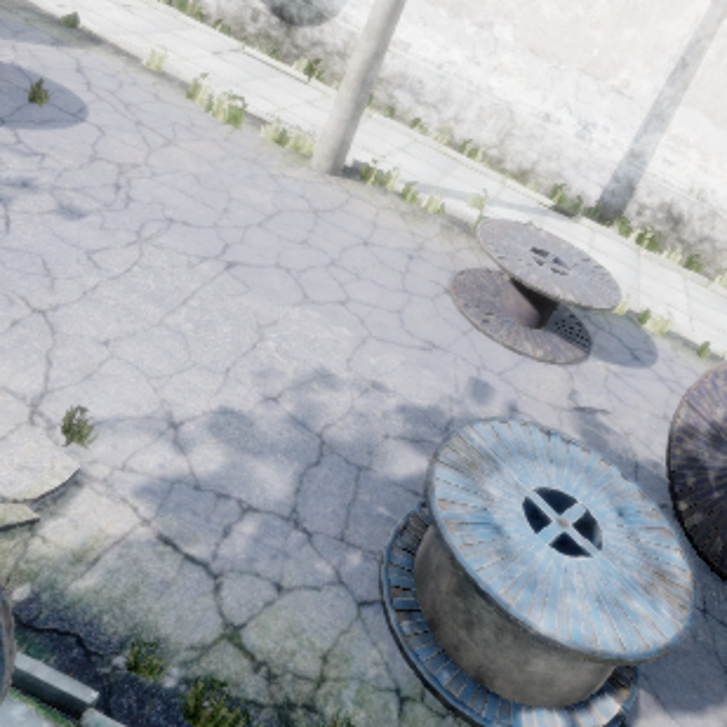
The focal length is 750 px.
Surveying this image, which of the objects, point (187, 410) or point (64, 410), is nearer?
point (64, 410)

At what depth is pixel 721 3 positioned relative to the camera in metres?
12.1

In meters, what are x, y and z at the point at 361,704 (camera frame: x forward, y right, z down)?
(4.99, 0.05, 1.96)

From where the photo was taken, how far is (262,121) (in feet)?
40.3

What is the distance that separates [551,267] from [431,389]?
2.77 m

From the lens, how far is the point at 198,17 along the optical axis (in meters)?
15.3

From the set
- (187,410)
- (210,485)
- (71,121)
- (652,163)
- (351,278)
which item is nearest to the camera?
(210,485)

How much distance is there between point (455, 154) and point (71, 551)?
11.2 m

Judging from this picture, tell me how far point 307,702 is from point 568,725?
67.6 inches

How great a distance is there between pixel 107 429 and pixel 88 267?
2.14 metres

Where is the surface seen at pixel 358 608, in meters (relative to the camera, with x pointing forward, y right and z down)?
(5.51, 0.03, 1.57)

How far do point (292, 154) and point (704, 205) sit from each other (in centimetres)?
816

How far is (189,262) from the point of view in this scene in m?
8.17

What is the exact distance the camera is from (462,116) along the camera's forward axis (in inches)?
581

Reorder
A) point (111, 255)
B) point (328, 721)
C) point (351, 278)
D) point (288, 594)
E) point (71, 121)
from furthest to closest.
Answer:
point (71, 121) > point (351, 278) > point (111, 255) > point (288, 594) > point (328, 721)

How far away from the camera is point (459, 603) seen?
521cm

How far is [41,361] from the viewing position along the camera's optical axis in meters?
6.36

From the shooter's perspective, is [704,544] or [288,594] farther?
[704,544]

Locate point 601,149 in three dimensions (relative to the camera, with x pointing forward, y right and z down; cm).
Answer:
(1405, 475, -428)

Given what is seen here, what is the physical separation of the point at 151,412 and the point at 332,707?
8.44ft

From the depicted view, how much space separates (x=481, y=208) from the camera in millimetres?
12620

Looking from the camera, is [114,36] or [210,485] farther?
[114,36]

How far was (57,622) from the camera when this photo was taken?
4833mm
